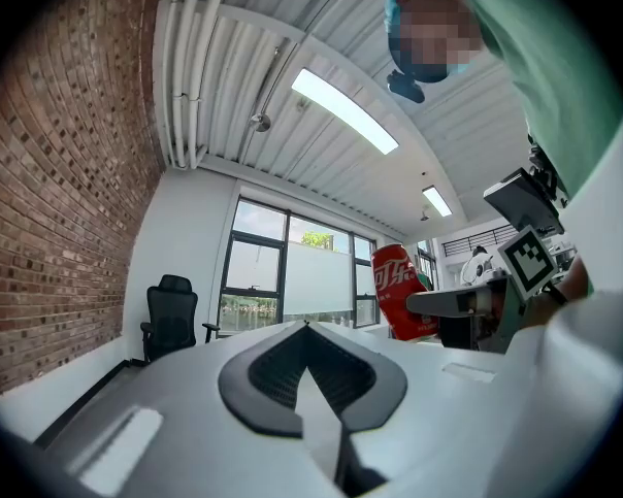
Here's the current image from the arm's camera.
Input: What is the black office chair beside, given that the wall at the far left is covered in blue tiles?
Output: A white wall; the far-left wall is brick.
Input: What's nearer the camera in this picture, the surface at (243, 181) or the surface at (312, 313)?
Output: The surface at (243, 181)
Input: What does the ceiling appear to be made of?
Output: The ceiling appears to be made of corrugated metal panels painted white.
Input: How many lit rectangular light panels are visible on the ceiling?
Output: Two light panels.
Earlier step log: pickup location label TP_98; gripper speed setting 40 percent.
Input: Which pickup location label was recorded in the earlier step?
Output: TP_98
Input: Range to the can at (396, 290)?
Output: Roughly 0.7ft
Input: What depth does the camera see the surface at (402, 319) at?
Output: Roughly 0.7ft
